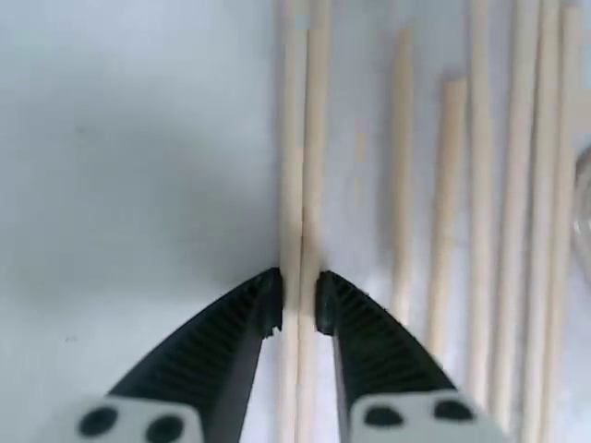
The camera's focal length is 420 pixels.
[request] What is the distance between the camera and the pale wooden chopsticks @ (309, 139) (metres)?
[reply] 0.129 m, roughly.
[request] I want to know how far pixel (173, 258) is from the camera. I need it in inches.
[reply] Roughly 5.2 in.
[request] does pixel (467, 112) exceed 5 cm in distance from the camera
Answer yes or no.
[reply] yes
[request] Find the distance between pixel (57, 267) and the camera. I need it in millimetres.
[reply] Its depth is about 128 mm.
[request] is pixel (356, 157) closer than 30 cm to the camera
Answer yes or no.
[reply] yes
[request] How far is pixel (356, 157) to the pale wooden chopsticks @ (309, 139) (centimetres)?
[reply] Around 1.7 cm, point to point.
